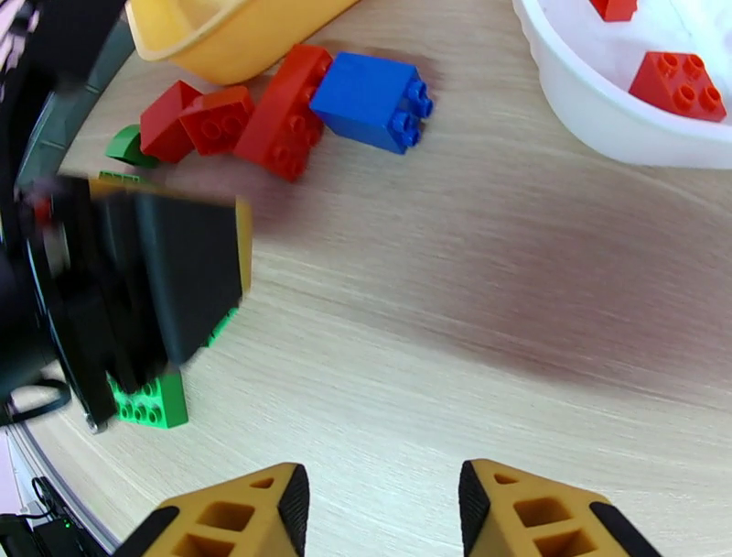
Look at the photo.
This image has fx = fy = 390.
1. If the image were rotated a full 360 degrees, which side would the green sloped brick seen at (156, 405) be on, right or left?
left
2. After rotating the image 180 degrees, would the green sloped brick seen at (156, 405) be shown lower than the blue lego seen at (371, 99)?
no
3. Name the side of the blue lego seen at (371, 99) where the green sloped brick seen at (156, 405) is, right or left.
left
